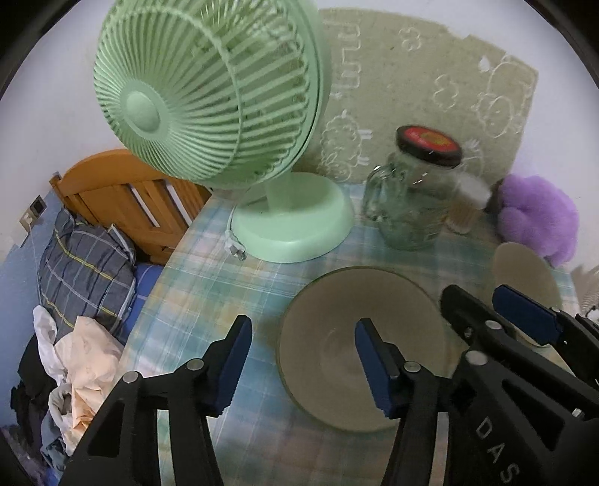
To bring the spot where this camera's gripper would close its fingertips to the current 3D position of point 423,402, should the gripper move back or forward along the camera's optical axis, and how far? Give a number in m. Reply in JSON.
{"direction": "back", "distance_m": 0.076}

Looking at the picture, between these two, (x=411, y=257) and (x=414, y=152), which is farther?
(x=411, y=257)

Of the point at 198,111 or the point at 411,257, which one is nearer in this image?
the point at 198,111

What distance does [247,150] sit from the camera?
127mm

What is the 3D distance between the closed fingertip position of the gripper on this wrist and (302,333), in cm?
4.0

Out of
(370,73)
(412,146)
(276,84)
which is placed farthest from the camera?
(370,73)

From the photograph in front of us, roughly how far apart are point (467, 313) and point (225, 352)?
0.107 metres

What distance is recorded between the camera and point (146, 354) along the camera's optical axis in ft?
0.686

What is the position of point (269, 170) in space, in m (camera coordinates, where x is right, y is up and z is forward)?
(-0.024, 0.066, 0.159)

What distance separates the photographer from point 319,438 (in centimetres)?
15.7

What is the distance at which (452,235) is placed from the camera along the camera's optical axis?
0.275m

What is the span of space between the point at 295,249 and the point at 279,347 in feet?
0.459

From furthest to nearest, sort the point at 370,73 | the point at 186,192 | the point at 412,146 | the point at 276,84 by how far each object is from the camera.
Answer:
the point at 186,192 → the point at 370,73 → the point at 412,146 → the point at 276,84

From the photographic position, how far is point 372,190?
0.726ft

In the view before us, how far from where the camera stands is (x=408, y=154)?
177 mm

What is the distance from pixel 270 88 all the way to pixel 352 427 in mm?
196

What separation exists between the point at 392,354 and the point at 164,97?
0.566 feet

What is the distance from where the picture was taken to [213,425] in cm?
16.6

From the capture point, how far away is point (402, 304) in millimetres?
168

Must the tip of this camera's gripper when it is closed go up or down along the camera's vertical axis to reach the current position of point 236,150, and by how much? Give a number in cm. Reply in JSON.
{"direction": "up", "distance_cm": 10.1}

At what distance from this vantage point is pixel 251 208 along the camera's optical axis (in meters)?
0.304

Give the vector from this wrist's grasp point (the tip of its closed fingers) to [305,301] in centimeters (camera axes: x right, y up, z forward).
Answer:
(0.3, 0.4, 3.9)

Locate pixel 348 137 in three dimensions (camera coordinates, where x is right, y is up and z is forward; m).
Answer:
(0.069, 0.180, 0.298)

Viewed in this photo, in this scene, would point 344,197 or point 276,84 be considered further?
point 344,197

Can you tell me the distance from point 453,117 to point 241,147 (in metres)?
0.291

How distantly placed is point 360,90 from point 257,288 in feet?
0.934

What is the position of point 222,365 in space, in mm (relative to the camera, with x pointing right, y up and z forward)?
(-30, -40, 78)
